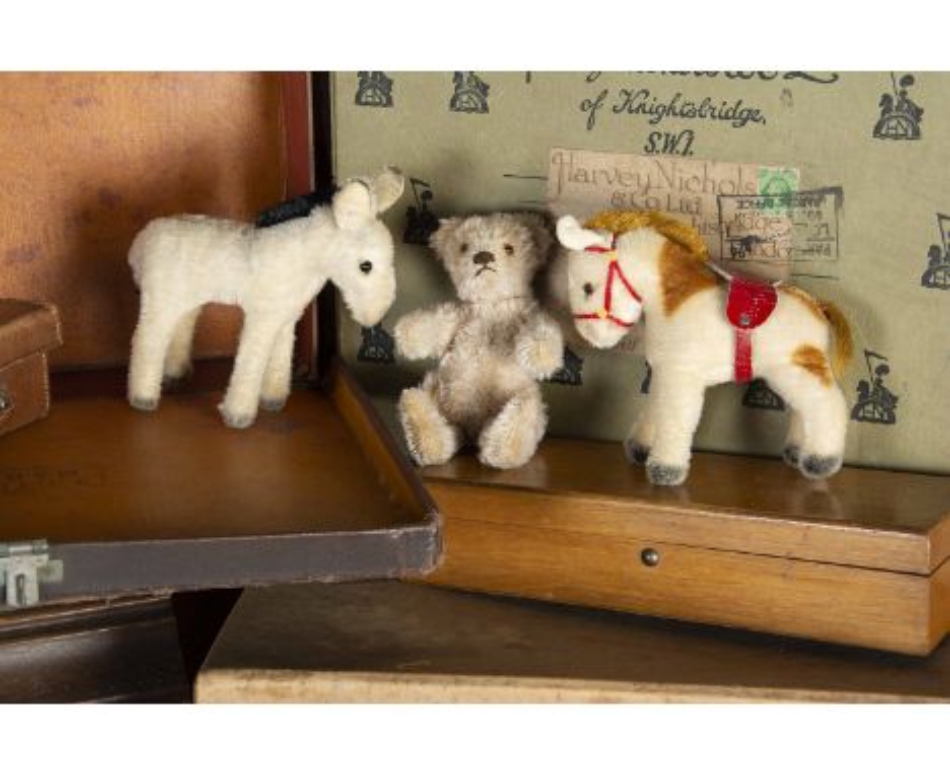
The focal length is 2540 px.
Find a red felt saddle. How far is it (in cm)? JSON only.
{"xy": [748, 317], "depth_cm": 102.2}
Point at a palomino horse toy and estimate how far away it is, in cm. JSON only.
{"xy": [705, 337], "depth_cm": 102.8}
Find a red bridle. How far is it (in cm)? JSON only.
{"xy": [609, 289], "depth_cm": 103.1}
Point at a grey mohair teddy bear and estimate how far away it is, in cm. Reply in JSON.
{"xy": [482, 343], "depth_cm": 107.1}
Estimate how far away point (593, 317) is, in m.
1.04
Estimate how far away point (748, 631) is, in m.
1.03
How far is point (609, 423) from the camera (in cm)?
110.5
